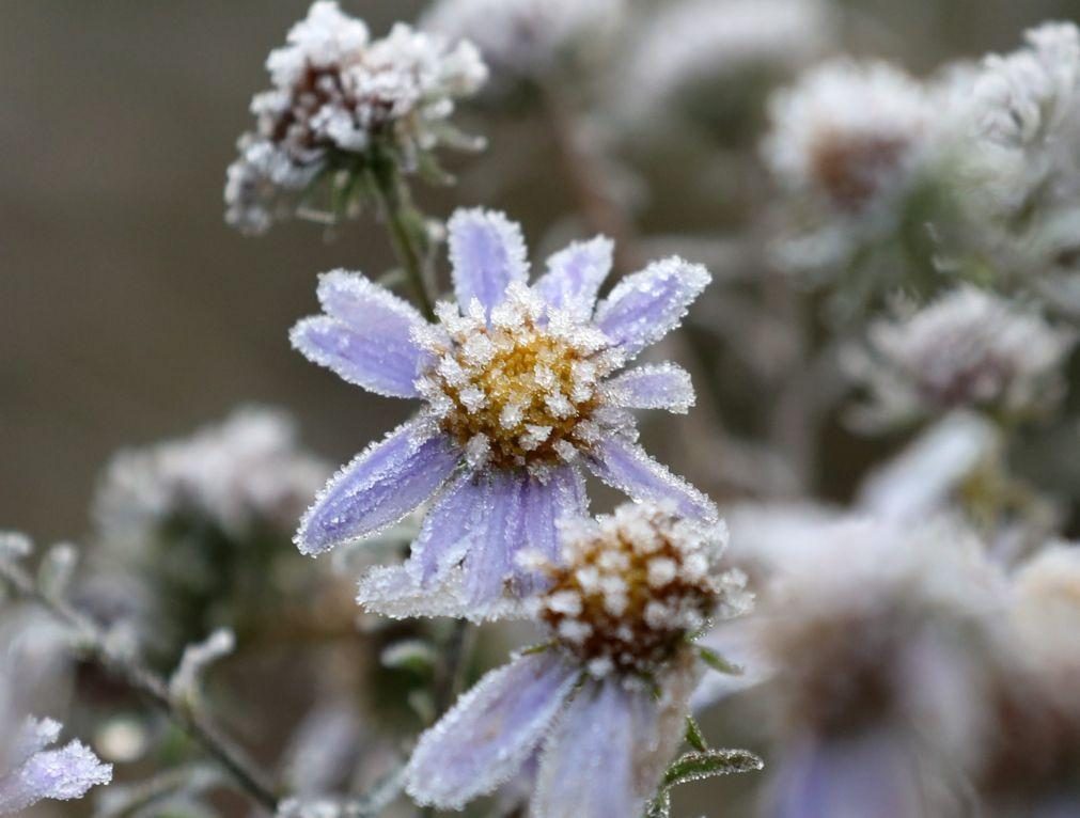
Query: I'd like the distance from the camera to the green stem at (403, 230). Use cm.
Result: 14.0 centimeters.
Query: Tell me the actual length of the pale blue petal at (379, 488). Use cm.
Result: 1.2 centimeters.
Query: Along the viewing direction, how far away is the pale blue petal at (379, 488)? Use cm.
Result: 12.8 centimeters.
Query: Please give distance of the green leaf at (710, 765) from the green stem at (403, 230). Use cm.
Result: 4.5 centimeters.
